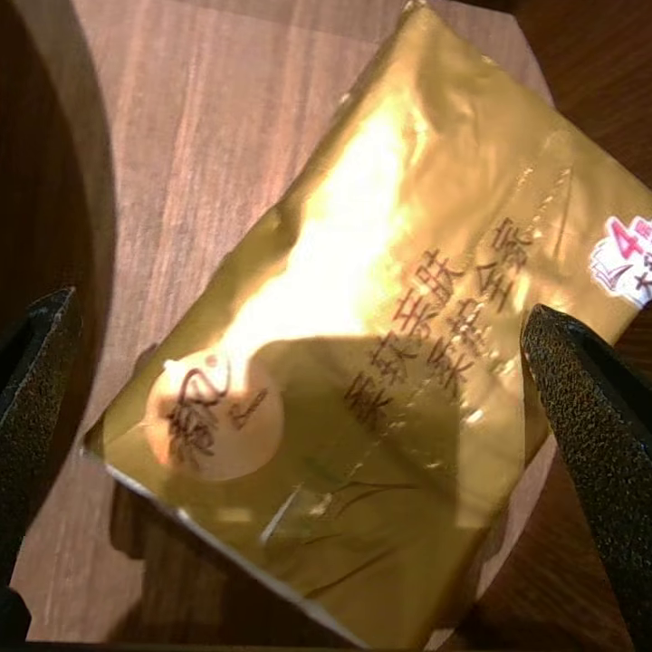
- the gold tissue pack estimated length: 12.8 centimetres
- width (the gold tissue pack): 8.2 centimetres
